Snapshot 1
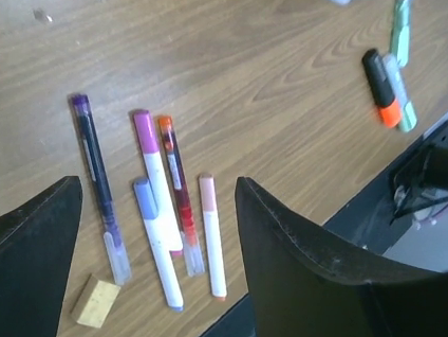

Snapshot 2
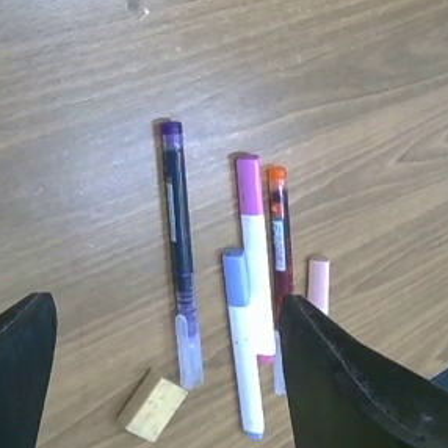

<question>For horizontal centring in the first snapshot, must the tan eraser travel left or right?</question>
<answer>right</answer>
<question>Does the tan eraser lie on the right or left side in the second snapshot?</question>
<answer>left</answer>
